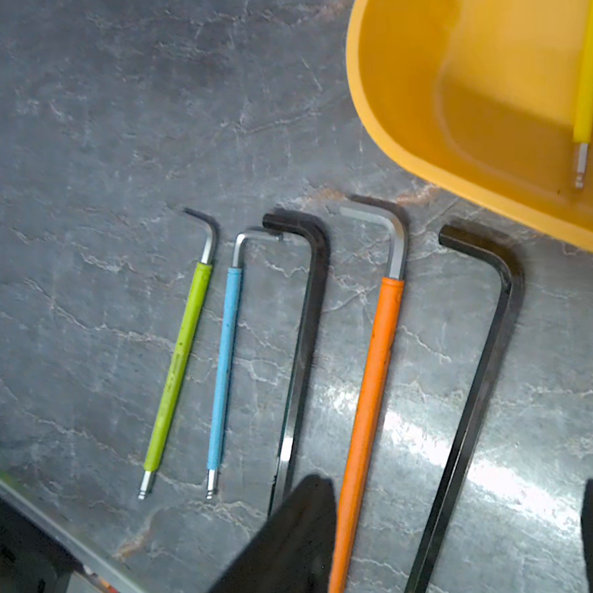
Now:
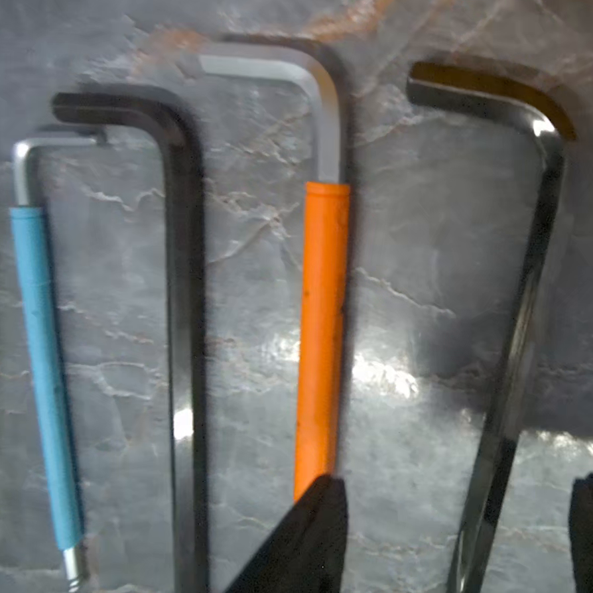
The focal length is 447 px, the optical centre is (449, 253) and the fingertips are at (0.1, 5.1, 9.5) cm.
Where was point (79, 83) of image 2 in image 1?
[275, 208]
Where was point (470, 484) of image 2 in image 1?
[445, 467]
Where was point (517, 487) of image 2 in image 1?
[475, 471]
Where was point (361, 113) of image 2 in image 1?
[415, 244]
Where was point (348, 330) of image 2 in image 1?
[392, 360]
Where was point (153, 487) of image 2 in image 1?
[267, 440]
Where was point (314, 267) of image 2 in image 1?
[379, 323]
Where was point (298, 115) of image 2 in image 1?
[383, 240]
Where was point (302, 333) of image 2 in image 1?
[366, 360]
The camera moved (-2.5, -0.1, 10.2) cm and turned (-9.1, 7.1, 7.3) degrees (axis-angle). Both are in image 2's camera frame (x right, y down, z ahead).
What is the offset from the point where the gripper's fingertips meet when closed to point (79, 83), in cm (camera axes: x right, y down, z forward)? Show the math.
Same point in image 1: (275, 208)
Lens distortion: small
With the camera's turn undone = (275, 208) rotated by (9.1, -7.1, -7.3) degrees = (192, 158)
Shift in x = 192 - 79 = 113 px
Pixels from centre = 192 - 449 = -257 px
Depth = (focal length * move right - pixels from centre * move ahead) / shift = (447 * (-2.5) - (-257) * 10.2) / 113 = (-1117.5 - (-2621.4)) / 113 = 1503.9 / 113 = 13.3 cm
Right of the camera: about -11.0 cm
Down from the camera: about -4.7 cm
From the fingertips = (right, down, depth) - fingertips = (-11.0, -4.7, 13.3) - (0.1, 5.1, 9.5) = (-11.1, -9.8, 3.8) cm
Would closing now pinch that exact spot? no
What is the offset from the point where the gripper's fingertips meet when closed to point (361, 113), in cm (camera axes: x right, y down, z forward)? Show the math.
Same point in image 1: (415, 244)
Lens distortion: small, but non-square pixels can throw off triangulation
Depth by eye: about 12.2 cm
Right of the camera: about -2.4 cm
Down from the camera: about -3.6 cm
From the fingertips = (right, down, depth) - fingertips = (-2.4, -3.6, 12.2) - (0.1, 5.1, 9.5) = (-2.5, -8.7, 2.7) cm
Would closing now pinch that exact spot? no
